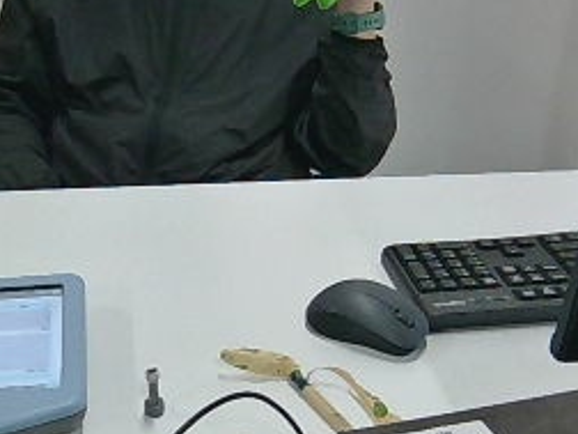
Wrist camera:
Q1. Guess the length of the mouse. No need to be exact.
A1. The true length of the mouse, not its pixel size, is 4in.

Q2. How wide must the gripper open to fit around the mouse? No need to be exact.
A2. To grasp the mouse, the gripper must open about 2in.

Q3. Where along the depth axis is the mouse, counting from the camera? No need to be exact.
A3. The camera is separated from the mouse by 36in.

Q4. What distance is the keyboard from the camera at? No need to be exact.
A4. The distance from the camera to the keyboard comes out to 38in.

